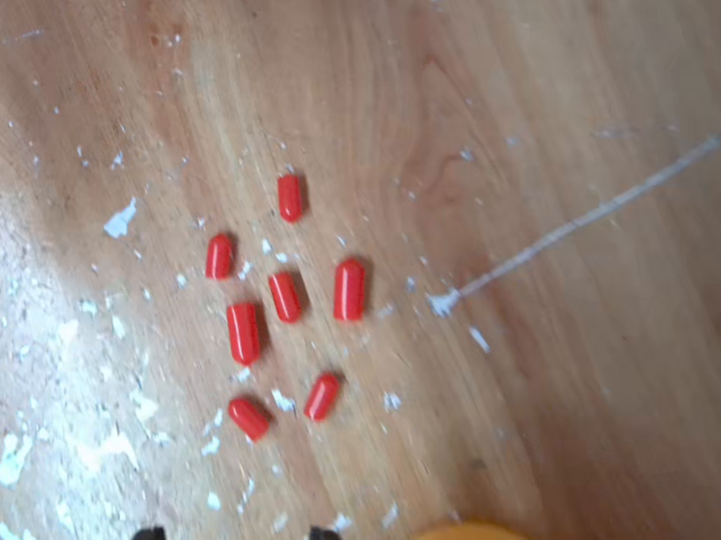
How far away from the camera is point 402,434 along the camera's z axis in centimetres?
21.1

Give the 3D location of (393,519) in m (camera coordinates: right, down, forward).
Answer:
(0.012, 0.097, 0.208)

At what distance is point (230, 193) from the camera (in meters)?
0.208

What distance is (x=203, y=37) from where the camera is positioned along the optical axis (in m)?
0.211

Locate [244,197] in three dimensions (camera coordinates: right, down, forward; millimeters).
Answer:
(-52, -30, 209)

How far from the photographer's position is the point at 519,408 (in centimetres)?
21.8

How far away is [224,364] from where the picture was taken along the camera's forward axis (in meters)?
0.202

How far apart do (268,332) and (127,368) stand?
6.4 centimetres

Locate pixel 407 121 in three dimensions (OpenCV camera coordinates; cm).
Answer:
(1.7, -5.9, 22.1)

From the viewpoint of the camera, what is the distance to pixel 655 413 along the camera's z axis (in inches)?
8.89

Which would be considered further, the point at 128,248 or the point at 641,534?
the point at 641,534

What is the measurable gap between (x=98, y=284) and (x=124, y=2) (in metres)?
0.121

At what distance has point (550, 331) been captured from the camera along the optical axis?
8.75 inches

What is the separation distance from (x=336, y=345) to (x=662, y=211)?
141 millimetres

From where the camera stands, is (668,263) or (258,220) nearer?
(258,220)

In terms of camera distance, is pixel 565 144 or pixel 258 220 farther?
pixel 565 144

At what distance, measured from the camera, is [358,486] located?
0.679 ft

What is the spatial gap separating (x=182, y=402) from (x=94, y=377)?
4.1 cm

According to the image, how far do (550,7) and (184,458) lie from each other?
0.238 metres

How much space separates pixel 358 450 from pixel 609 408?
10.2cm

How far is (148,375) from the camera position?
7.77 inches
